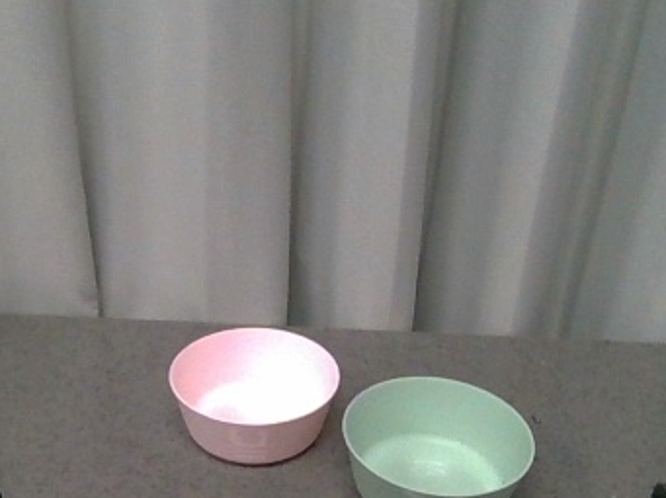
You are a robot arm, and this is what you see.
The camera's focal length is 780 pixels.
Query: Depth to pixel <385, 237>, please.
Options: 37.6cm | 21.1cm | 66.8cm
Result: 66.8cm
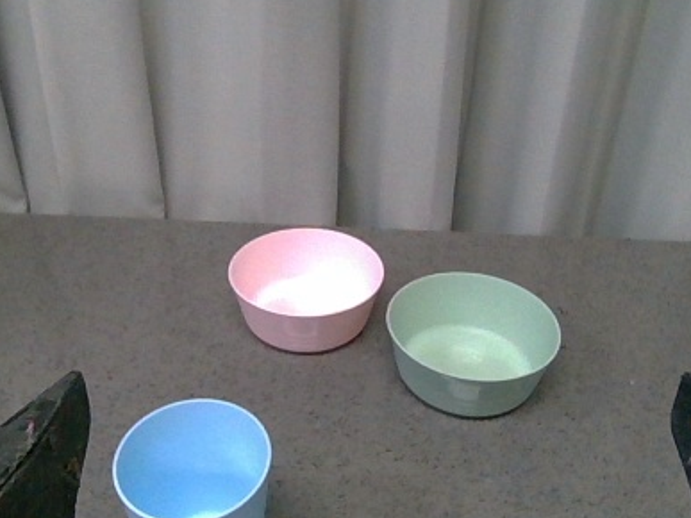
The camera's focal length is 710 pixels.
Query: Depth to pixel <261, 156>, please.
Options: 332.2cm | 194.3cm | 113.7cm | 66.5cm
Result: 66.5cm
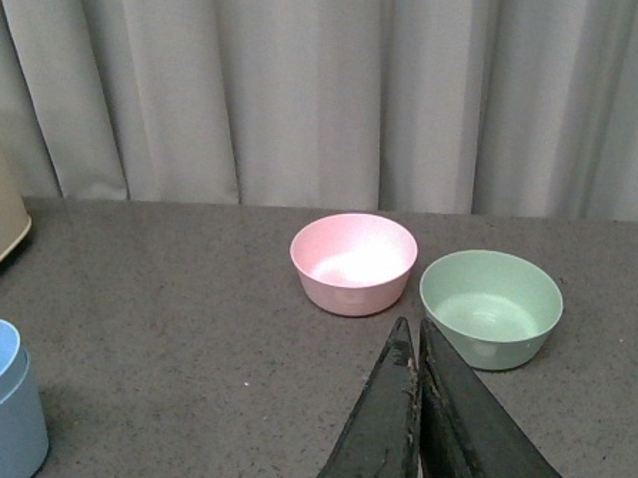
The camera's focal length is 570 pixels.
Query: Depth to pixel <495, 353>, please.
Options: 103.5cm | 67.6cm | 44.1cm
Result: 44.1cm
